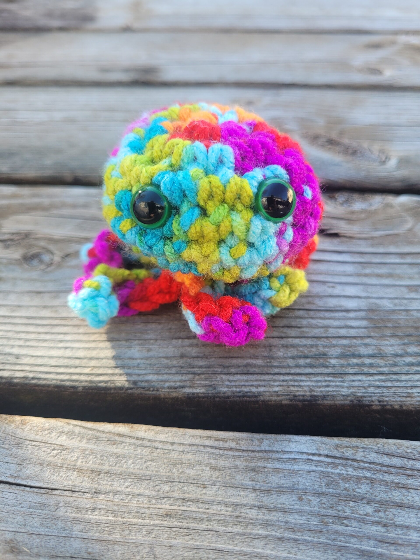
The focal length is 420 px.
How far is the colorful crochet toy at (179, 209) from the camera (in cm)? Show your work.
Opposite edges: (82, 247), (316, 246)
Physical size ≈ 9.4 cm
Apparent size = √((316 − 82)² + (247 − 246)²) = 234 px
Distance from the camera = focal length × physical size / apparent size = 420 × 9.4 / 234 = 16.9 cm
